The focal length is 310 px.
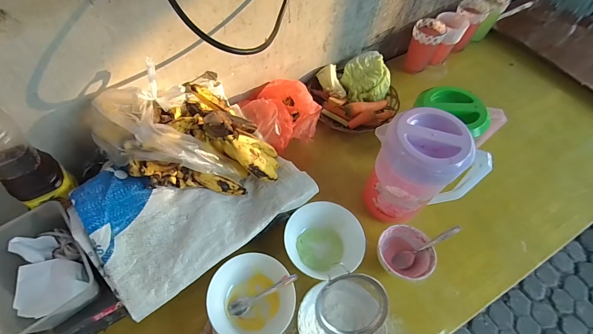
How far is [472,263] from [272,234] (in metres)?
0.390

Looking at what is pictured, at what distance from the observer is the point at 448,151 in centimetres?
48.7

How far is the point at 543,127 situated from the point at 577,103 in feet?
0.401

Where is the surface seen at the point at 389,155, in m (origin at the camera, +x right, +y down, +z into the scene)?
(0.146, -0.018, 0.510)

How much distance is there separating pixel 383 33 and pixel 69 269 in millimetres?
866

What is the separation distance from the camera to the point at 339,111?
0.774 m

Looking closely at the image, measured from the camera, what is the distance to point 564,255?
4.692ft

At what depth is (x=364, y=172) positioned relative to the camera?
0.734 m

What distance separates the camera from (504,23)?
117.2cm

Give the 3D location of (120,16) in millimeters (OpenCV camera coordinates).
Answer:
(-261, -221, 436)

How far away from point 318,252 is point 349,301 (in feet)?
0.334

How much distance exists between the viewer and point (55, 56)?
42.5cm

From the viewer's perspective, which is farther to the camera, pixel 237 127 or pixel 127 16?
pixel 237 127

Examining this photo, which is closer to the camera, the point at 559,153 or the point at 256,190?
the point at 256,190

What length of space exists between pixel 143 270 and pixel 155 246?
0.123 ft

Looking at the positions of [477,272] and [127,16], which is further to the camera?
[477,272]

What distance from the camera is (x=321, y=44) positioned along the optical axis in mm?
739

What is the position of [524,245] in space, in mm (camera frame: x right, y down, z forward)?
(444, 155, 654)

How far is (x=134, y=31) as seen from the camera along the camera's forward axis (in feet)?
1.520

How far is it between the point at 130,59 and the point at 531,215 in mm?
830

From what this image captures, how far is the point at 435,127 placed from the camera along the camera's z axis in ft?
1.625

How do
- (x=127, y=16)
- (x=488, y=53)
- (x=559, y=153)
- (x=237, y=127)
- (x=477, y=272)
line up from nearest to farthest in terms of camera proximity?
(x=127, y=16)
(x=237, y=127)
(x=477, y=272)
(x=559, y=153)
(x=488, y=53)

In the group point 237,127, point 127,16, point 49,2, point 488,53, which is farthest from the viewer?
point 488,53
